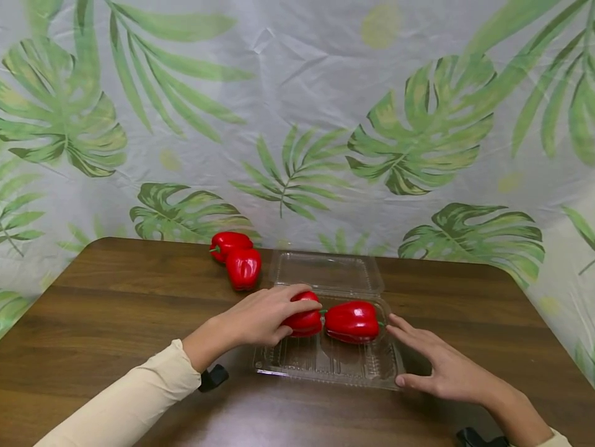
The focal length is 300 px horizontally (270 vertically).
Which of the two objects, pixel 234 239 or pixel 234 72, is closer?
pixel 234 72

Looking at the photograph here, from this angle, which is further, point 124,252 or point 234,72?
point 124,252

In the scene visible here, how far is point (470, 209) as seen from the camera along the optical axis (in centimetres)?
61.9

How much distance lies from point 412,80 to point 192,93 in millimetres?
338

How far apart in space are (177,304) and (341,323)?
31.8cm

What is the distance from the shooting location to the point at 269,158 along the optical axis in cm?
54.8

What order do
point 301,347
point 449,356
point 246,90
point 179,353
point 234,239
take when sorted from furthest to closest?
point 234,239 → point 301,347 → point 246,90 → point 449,356 → point 179,353

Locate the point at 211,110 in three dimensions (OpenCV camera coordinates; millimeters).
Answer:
(-143, -208, 488)

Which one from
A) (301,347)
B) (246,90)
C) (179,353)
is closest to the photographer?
(179,353)

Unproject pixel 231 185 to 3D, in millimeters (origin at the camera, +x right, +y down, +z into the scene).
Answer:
(-133, -85, 596)

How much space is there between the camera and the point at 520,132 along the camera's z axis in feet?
1.650

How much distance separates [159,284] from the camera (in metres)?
0.610

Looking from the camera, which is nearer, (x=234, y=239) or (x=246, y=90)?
(x=246, y=90)

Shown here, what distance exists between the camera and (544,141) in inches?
20.25

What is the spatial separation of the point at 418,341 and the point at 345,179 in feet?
1.054

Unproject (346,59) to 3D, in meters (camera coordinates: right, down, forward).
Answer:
(0.068, -0.255, 0.430)

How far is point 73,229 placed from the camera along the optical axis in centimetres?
63.7

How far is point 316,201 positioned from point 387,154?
0.167 metres

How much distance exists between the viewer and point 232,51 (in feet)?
1.399

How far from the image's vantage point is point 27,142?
49.6cm

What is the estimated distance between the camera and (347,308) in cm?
53.6

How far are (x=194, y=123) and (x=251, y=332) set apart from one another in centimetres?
38.7

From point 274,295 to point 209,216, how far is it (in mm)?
310
